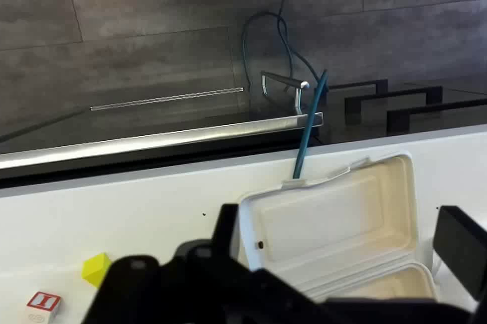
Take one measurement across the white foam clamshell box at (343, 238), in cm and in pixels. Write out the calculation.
Actual span ~ 22.4 cm
Edges: (245, 256), (417, 225)
Span in pixels = sqrt((417 - 245)**2 + (256 - 225)**2) = 175 px
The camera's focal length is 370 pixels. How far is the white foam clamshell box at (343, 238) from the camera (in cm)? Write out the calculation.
Depth = focal length * actual span / span in pixels = 370 * 22.4 / 175 = 47.4 cm
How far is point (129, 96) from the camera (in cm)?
124.9
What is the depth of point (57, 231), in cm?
43.9
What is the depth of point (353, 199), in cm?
46.4
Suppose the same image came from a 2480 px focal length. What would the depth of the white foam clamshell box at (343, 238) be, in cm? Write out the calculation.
Depth = focal length * actual span / span in pixels = 2480 * 22.4 / 175 = 317.4 cm
